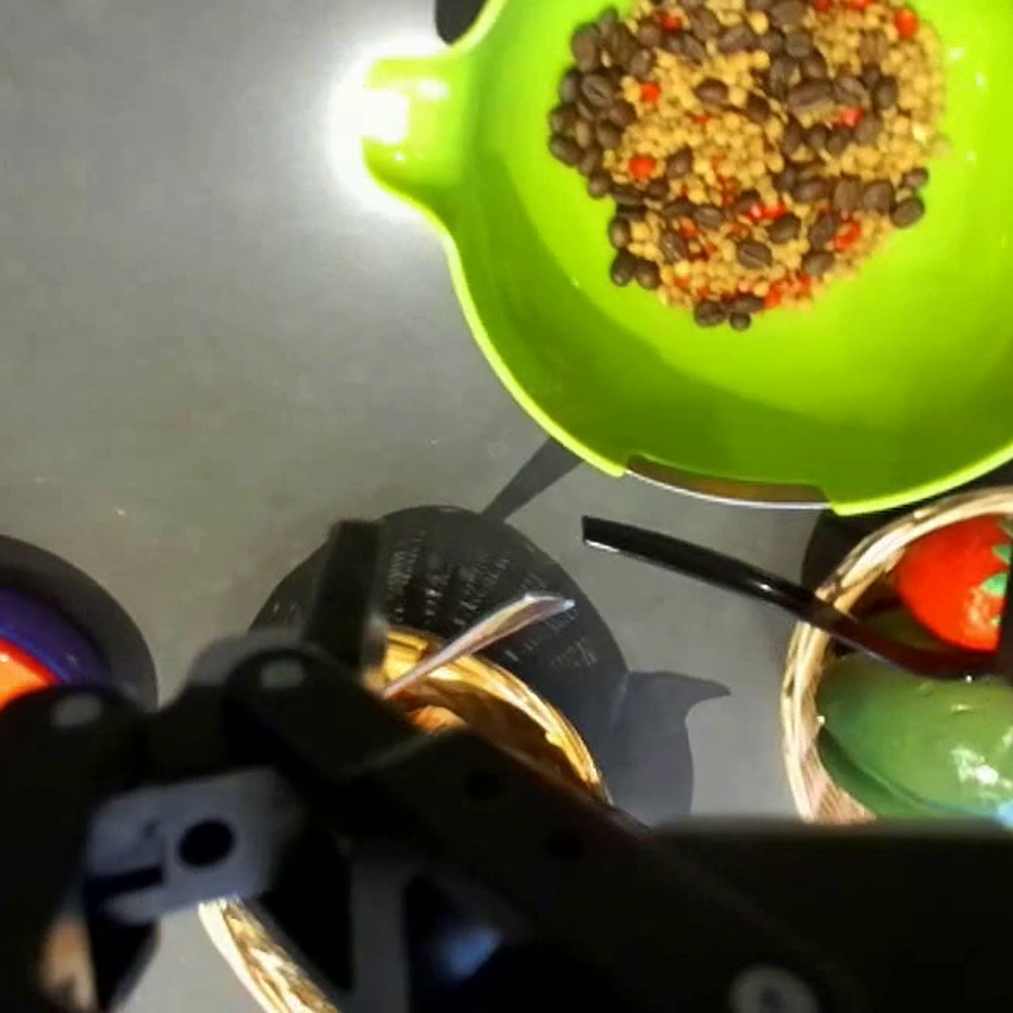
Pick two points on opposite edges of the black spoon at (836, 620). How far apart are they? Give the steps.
Physical size ≈ 13.7 cm
Endpoints: (582, 525), (981, 675)
Apparent size = √((981 - 582)² + (675 - 525)²) = 426 px
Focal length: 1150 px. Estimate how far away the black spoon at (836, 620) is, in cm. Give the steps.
Distance from the camera = focal length · physical size / apparent size = 1150 · 13.7 / 426 = 37.0 cm
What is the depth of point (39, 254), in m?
0.419
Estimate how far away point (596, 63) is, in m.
0.347
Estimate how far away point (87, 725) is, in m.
0.104
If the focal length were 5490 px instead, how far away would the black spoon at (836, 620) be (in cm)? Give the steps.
Distance from the camera = focal length · physical size / apparent size = 5490 · 13.7 / 426 = 176.6 cm
